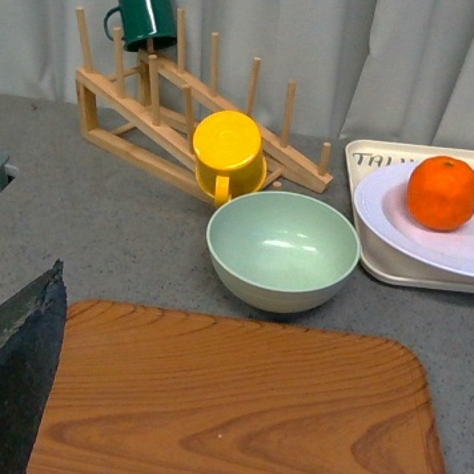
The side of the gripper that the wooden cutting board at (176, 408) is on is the left.
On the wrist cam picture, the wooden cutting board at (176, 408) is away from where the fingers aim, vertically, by 26 cm down.
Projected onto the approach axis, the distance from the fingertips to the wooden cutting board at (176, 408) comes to 17 cm.
